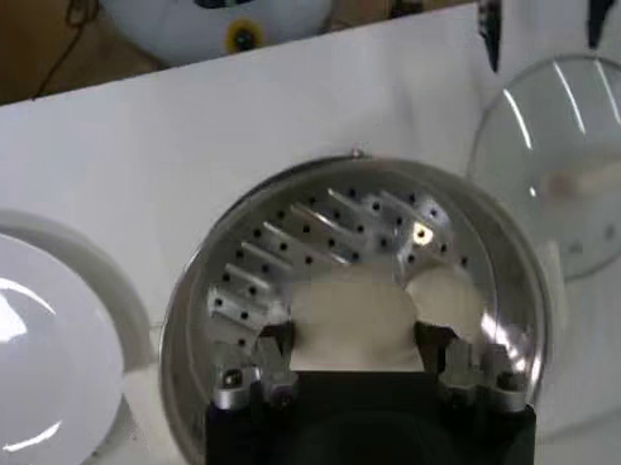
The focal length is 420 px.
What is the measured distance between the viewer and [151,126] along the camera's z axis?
1.520 ft

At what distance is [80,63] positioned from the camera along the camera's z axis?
112.2cm

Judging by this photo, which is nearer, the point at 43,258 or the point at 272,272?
the point at 272,272

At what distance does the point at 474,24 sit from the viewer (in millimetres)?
483

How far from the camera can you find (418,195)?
35.3cm

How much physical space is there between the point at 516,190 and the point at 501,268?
0.700ft

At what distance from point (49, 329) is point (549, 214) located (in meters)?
0.626

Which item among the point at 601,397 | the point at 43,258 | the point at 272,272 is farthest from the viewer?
the point at 601,397

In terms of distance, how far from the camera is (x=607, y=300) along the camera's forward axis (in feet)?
1.843

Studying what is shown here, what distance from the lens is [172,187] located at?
0.476 metres

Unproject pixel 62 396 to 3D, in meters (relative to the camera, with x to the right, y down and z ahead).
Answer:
(-0.290, 0.192, 0.501)

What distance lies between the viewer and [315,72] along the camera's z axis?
0.473m

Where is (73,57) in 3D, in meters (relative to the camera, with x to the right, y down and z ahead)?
(-0.617, -0.458, 1.118)

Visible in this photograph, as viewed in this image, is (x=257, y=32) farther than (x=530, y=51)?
Yes

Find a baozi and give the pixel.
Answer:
(353, 316)

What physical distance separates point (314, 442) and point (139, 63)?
47.77 inches

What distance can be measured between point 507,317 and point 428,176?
163mm

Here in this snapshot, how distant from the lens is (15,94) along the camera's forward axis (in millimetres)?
1131
